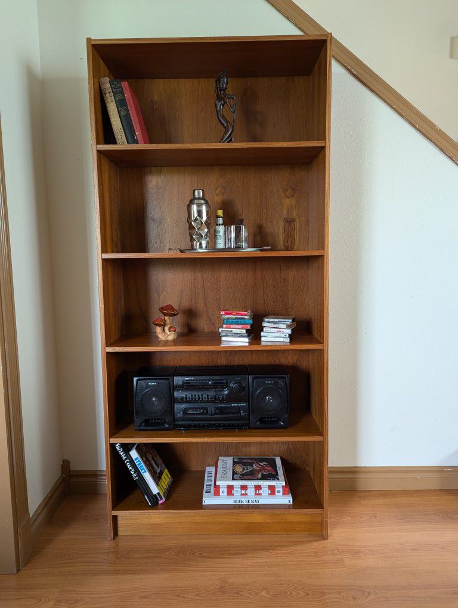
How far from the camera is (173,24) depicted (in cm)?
206

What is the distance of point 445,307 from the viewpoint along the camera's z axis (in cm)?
221

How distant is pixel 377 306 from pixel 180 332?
979 mm

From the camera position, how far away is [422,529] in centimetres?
197

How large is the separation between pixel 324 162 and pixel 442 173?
2.41ft

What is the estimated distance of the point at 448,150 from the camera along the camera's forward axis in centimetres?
211

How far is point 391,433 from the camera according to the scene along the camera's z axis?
7.47 ft

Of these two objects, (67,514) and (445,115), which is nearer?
(67,514)

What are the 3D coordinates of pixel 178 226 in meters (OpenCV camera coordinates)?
(-0.24, -0.38, 2.15)

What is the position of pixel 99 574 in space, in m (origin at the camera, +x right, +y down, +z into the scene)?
(-0.50, 1.04, 1.71)

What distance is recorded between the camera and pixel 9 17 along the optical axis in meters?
1.78

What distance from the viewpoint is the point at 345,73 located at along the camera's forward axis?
6.87ft

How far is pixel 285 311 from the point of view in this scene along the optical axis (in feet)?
7.16

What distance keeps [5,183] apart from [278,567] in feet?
5.96

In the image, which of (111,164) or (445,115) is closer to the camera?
(111,164)

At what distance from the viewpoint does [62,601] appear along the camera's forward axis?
5.17 feet

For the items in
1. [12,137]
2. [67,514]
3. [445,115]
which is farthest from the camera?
[445,115]

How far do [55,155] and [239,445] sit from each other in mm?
1688

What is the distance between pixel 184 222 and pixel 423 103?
1.53 metres

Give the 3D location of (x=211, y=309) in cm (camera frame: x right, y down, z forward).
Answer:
(-9, 2, 219)

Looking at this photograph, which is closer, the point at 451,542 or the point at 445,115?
the point at 451,542

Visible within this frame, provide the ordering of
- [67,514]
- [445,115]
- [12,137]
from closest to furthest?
[12,137] → [67,514] → [445,115]

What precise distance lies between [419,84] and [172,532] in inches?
96.7
